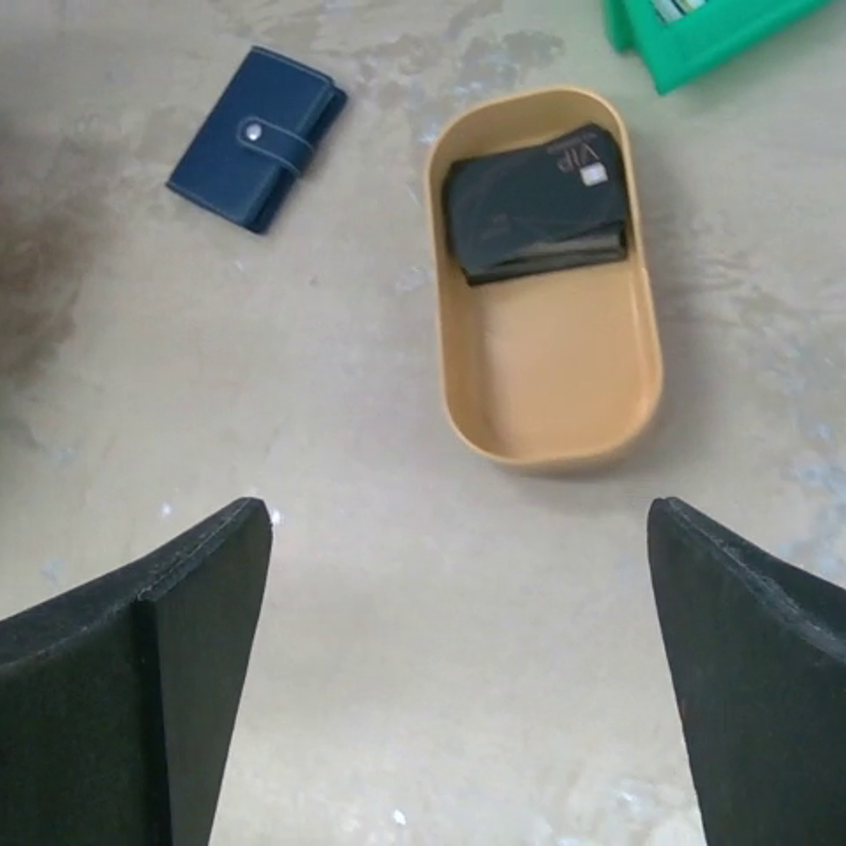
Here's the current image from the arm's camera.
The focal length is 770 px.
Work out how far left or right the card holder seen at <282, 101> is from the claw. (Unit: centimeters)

Approximately 10.7 cm to the left.

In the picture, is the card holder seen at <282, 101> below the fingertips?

No.

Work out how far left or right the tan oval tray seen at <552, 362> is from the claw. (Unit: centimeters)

Approximately 4.6 cm to the right.

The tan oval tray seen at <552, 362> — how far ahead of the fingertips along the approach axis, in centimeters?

About 19.0 cm along the axis.

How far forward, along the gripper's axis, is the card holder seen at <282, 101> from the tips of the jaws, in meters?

0.358 m from the fingertips.

